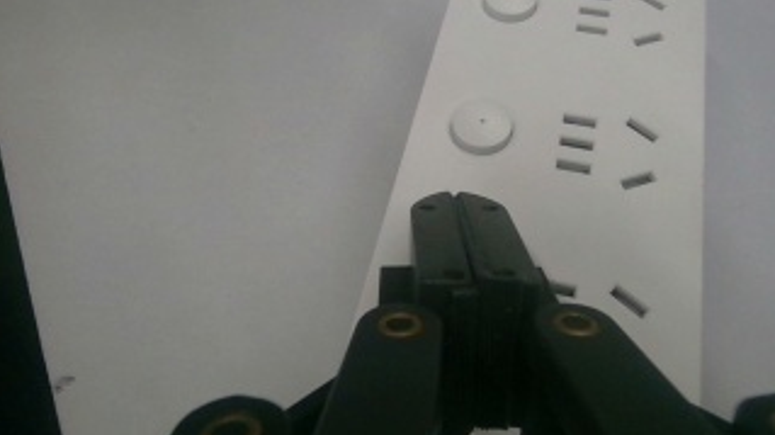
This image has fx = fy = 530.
Measure the width of the round button near (479, 125) from the image.
=> Around 0.014 m.
Quick one: depth of the power strip near (557, 127)?
=> Around 0.125 m.
